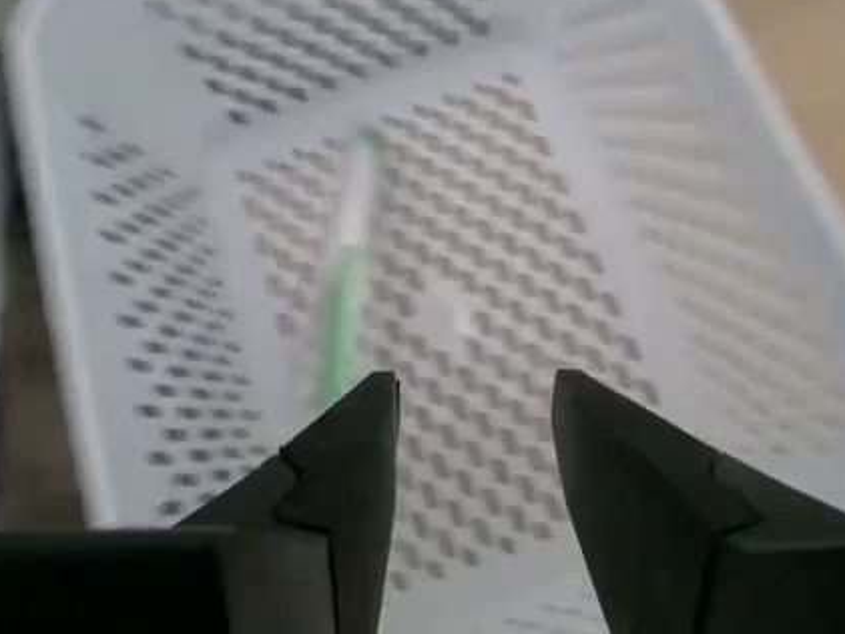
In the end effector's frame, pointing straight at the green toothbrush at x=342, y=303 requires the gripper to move down.
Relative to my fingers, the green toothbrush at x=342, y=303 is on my left.
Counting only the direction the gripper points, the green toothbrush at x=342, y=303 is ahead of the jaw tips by 9.9 cm.
